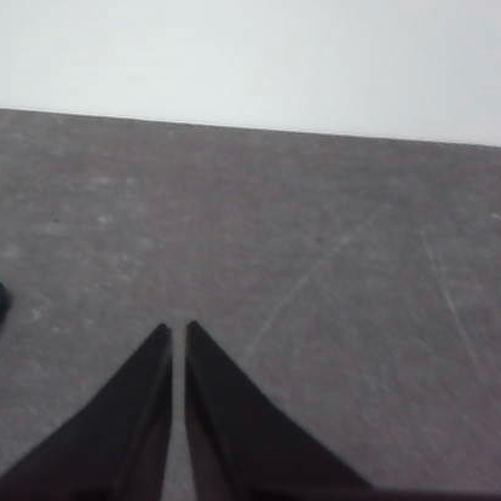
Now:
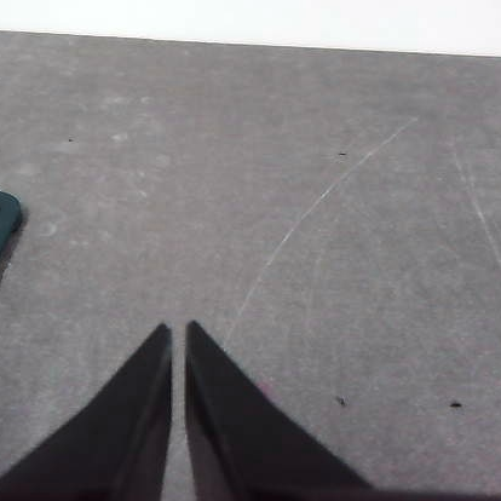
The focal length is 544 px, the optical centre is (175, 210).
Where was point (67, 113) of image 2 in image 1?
[54, 193]
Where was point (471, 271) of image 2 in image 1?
[443, 365]
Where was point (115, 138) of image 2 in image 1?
[100, 220]
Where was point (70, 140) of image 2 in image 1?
[57, 222]
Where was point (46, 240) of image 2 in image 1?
[29, 327]
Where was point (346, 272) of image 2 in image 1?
[323, 365]
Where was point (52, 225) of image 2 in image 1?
[36, 312]
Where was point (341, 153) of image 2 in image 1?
[318, 239]
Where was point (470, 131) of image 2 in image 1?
[440, 219]
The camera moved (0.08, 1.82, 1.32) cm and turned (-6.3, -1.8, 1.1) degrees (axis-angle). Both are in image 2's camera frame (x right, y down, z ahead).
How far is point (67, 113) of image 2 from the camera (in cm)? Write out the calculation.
Match in image 1: (54, 193)
Lens distortion: small
Without the rotation = (54, 193) rotated by (6.3, 1.8, -1.1) degrees = (70, 135)
Shift in y = 135 − 113 = 22 px
Pixels from centre = 135 − 210 = -75 px
Depth = (focal length × move down − pixels from centre × move ahead) ÷ shift = (544 × 1.82 − (-75) × 1.32) ÷ 22 = (990.08 − (-99)) ÷ 22 = 1089.08 ÷ 22 = 49.5 cm
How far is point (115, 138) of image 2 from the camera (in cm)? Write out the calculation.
Match in image 1: (100, 220)
Lens distortion: small
Without the rotation = (100, 220) rotated by (6.3, 1.8, -1.1) degrees = (117, 161)
Shift in y = 161 − 138 = 23 px
Pixels from centre = 161 − 210 = -49 px
Depth = (focal length × move down − pixels from centre × move ahead) ÷ shift = (544 × 1.82 − (-49) × 1.32) ÷ 23 = (990.08 − (-64.68)) ÷ 23 = 1054.76 ÷ 23 = 45.9 cm
